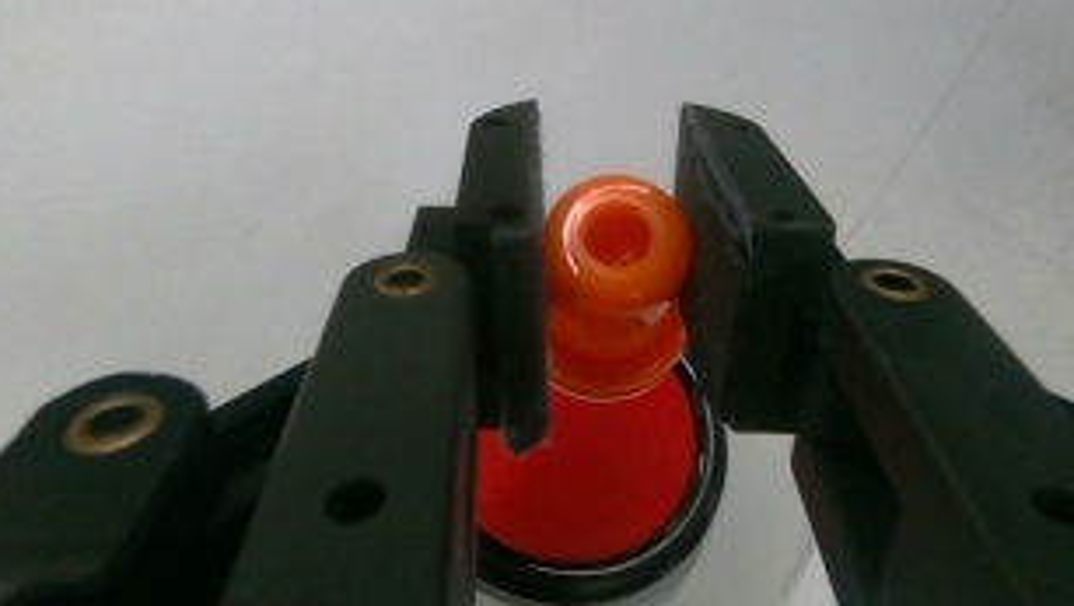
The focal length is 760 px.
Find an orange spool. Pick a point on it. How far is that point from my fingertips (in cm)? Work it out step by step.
Where the fingertips would meet: at (590, 209), depth ~ 10.8 cm
Orange spool: at (613, 225), depth ~ 10.1 cm
Ahead = object depth - fingertip depth = 10.1 - 10.8 = -0.7 cm
Right of the fingertips ~ 0.3 cm
Down from the fingertips ~ 0.3 cm
Straight-line distance = sqrt(ahead**2 + right**2 + down**2) = sqrt((-0.7)**2 + 0.3**2 + 0.3**2) = 0.8 cm
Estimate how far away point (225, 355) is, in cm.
16.5
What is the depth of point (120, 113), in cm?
19.9
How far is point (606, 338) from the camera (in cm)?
10.2
